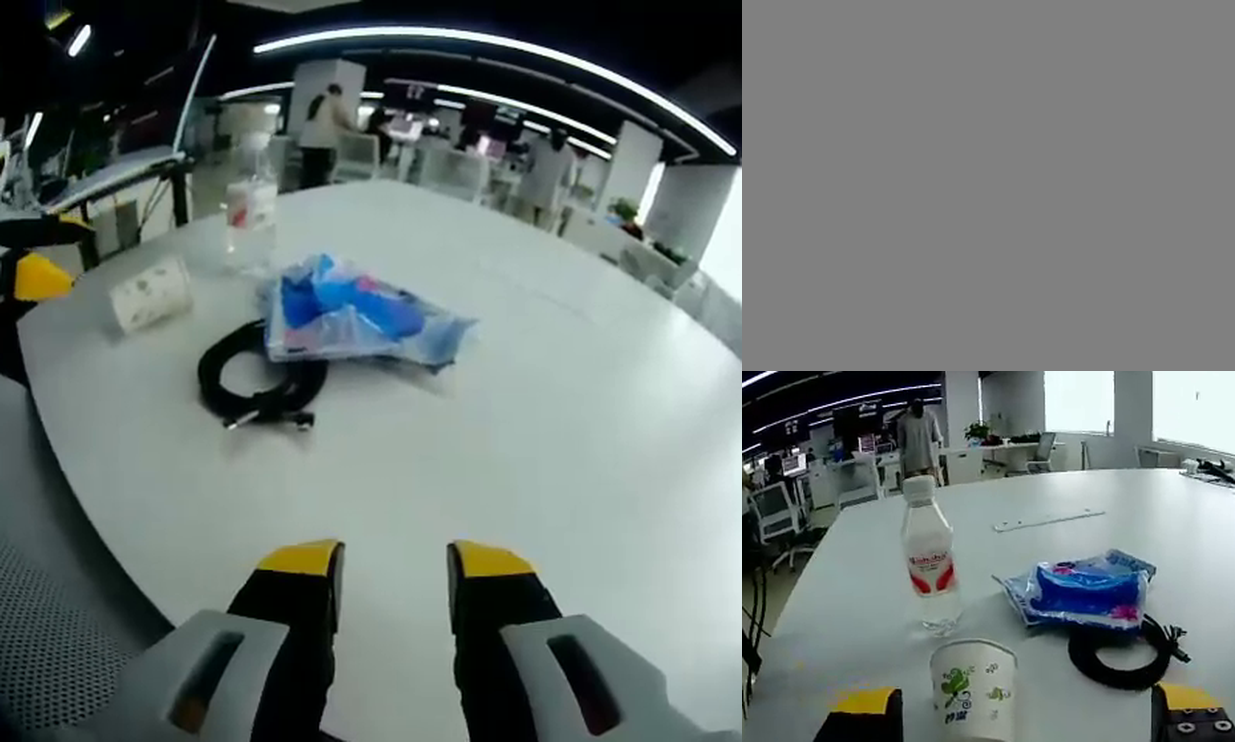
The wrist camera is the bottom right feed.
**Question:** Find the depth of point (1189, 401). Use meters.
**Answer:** Maybe 1.951 meters.

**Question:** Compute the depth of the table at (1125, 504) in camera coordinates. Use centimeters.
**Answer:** Around 73.9 centimeters.

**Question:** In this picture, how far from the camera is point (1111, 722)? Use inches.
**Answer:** Somewhere near 7.4 inches.

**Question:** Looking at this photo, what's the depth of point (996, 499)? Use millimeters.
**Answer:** It's roughly 850 millimeters from the lens.

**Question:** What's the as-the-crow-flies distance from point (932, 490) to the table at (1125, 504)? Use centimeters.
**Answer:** They're about 66.2 centimeters apart.

